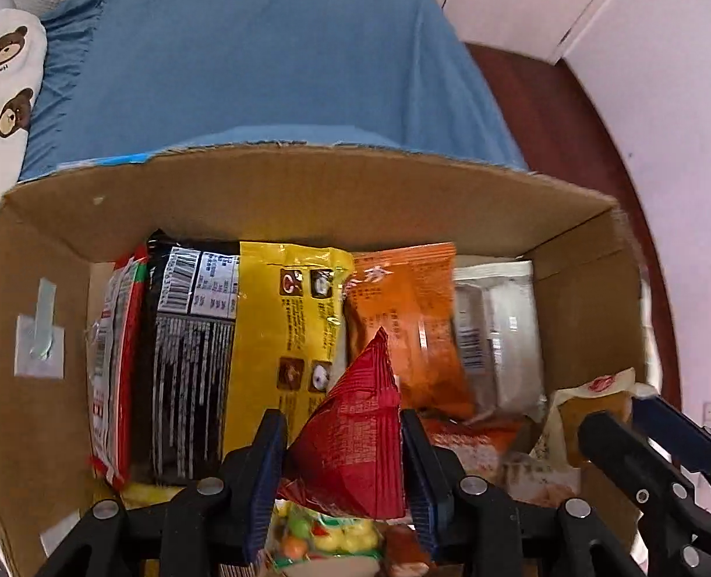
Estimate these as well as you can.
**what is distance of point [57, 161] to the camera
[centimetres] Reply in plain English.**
54.5 cm from the camera.

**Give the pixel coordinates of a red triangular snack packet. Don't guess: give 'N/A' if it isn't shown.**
[354, 442]

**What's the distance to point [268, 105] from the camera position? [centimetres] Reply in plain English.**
64.0 cm.

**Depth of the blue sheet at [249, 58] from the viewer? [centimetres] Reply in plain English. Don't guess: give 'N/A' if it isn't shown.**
Roughly 66.7 cm from the viewpoint.

